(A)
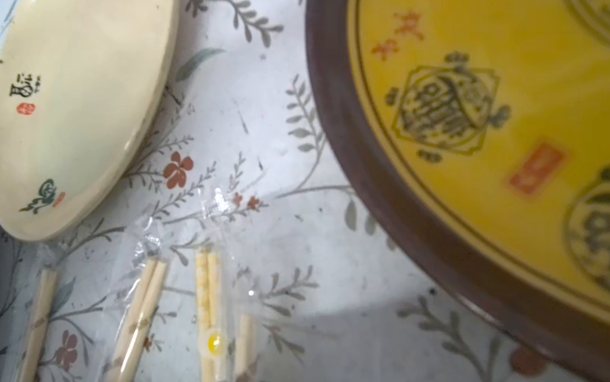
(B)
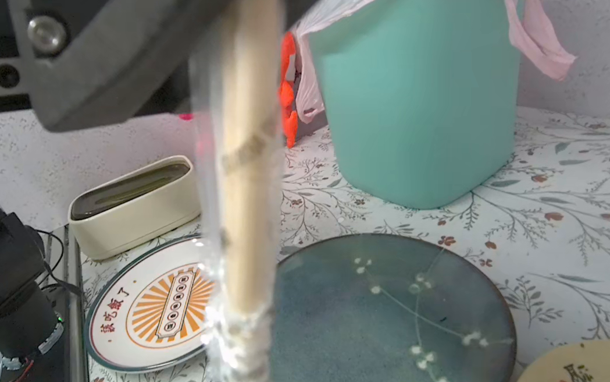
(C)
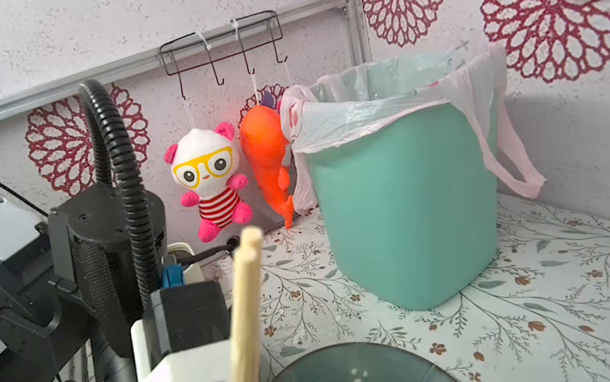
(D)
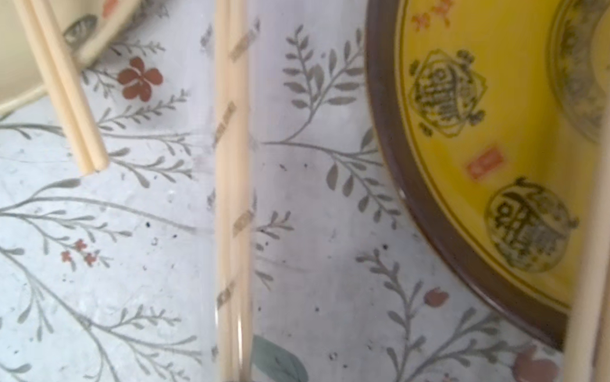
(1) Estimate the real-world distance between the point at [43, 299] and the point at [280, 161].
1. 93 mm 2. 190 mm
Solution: 1. 93 mm
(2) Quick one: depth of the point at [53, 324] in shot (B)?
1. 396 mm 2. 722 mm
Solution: 1. 396 mm
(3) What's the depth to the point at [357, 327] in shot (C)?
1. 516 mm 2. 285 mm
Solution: 1. 516 mm
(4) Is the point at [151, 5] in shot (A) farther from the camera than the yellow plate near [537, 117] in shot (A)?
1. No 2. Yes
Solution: 2. Yes
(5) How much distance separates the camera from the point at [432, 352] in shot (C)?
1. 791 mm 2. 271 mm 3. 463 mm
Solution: 3. 463 mm
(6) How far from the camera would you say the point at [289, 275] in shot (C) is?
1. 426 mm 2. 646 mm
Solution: 2. 646 mm
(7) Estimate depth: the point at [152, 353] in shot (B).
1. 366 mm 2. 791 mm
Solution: 1. 366 mm
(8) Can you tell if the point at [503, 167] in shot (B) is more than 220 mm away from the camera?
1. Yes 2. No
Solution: 1. Yes
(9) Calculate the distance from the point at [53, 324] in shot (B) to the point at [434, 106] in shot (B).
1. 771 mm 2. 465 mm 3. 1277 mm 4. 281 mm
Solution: 2. 465 mm
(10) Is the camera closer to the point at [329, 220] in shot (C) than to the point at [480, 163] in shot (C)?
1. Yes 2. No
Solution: 2. No
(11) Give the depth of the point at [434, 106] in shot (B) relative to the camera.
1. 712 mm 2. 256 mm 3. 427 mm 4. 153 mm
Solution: 3. 427 mm
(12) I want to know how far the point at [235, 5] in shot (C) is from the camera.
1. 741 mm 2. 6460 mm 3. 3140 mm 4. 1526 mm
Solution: 1. 741 mm
